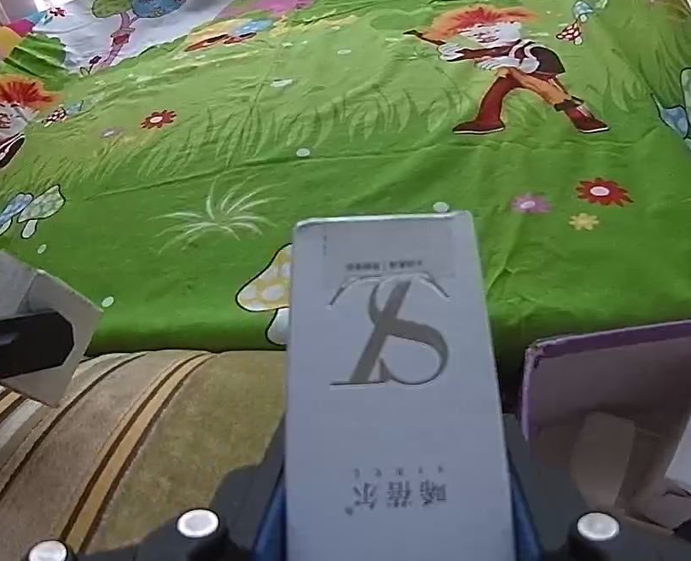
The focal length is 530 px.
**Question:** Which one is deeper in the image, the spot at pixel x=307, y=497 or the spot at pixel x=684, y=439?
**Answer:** the spot at pixel x=684, y=439

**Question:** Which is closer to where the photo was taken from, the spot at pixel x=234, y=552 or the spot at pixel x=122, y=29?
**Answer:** the spot at pixel x=234, y=552

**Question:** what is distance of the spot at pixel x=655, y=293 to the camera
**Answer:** about 25.1 cm

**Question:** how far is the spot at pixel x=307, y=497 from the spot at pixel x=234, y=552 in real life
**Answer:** about 1.9 cm

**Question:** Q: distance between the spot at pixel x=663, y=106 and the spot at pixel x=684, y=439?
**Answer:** about 25.2 cm

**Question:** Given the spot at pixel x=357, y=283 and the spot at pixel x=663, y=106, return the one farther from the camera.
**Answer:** the spot at pixel x=663, y=106

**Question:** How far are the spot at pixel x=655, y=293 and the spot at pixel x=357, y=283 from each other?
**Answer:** about 21.7 cm

